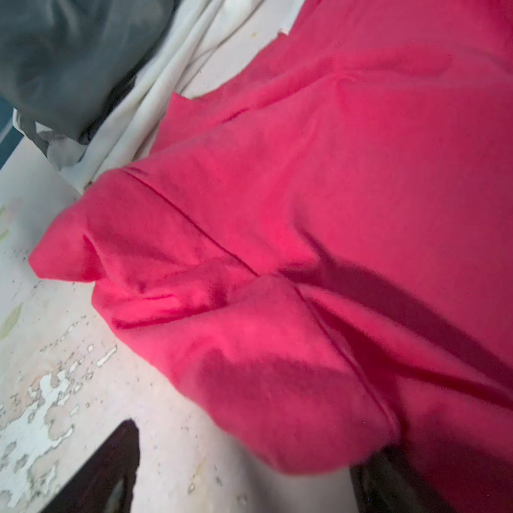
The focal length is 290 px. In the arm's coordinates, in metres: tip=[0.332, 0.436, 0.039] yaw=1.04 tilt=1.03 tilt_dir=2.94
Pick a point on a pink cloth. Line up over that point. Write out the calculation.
Pink cloth: pixel (361, 255)
Where the gripper would land: (242, 430)
Offset right in the picture ~ 0.048 m
Offset up in the picture ~ 0.057 m
Picture right, in the arm's axes = (cos(yaw), sin(yaw)) = (cos(1.04), sin(1.04)) = (0.506, 0.862)
Picture up, in the arm's axes = (-sin(yaw), cos(yaw)) = (-0.862, 0.506)
Move = offset right * picture right + offset up * picture up = 0.048 * (0.506, 0.862) + 0.057 * (-0.862, 0.506) = (-0.025, 0.070) m
Target = tip + move = (0.332, 0.436) + (-0.025, 0.070) = (0.307, 0.506) m
Distance to move = sqrt((-0.025)**2 + 0.070**2) = 0.074 m
Lined up before moving (within 0.02 m)? 0.074 >= 0.02, so no
